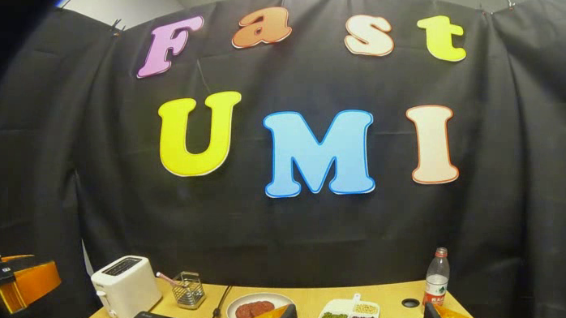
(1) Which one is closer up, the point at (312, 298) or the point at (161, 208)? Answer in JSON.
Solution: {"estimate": "point at (312, 298)"}
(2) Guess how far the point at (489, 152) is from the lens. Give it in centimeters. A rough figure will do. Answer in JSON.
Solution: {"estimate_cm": 68}
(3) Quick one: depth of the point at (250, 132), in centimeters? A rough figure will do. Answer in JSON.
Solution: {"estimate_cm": 84}
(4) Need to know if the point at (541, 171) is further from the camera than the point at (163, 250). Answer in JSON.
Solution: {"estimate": false}
